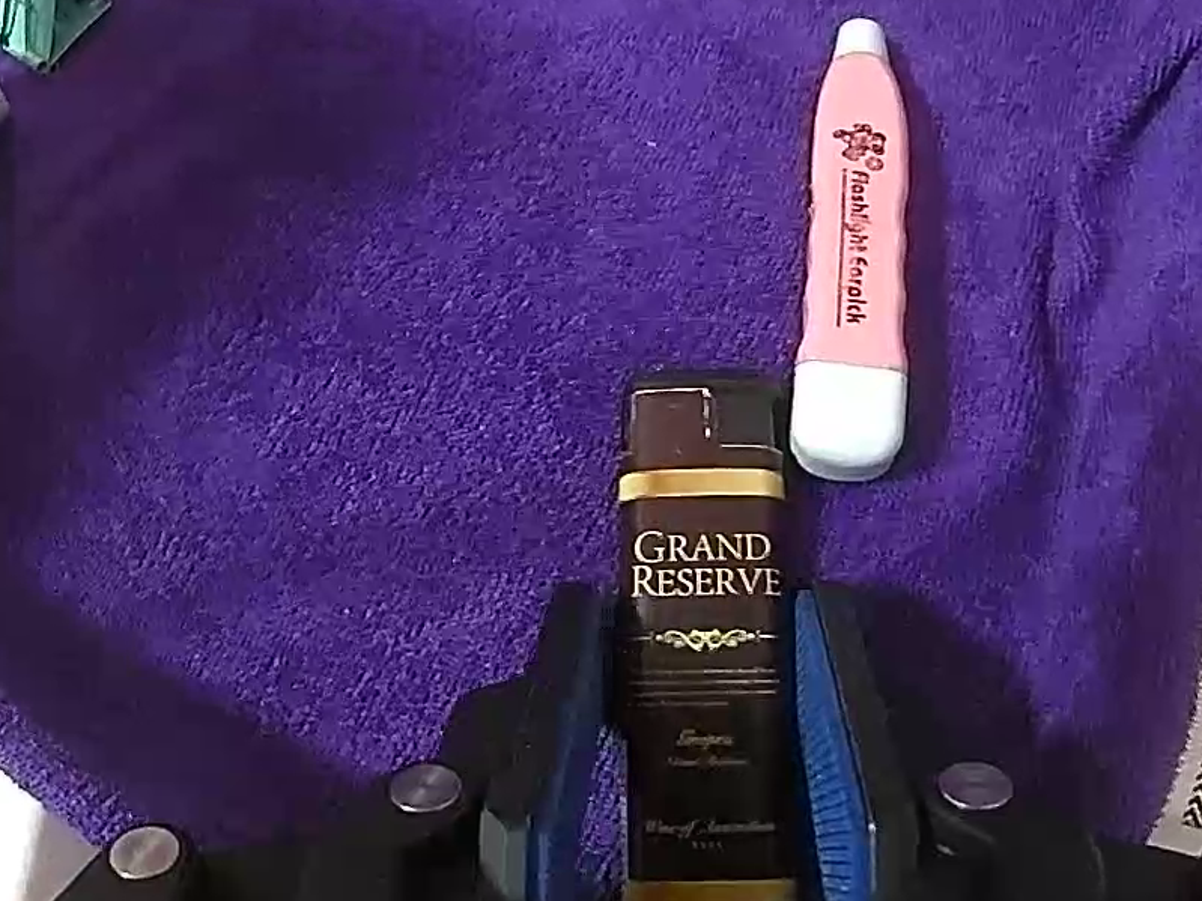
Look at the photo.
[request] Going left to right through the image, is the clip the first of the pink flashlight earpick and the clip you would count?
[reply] yes
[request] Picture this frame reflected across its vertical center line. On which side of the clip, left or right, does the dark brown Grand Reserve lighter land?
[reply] left
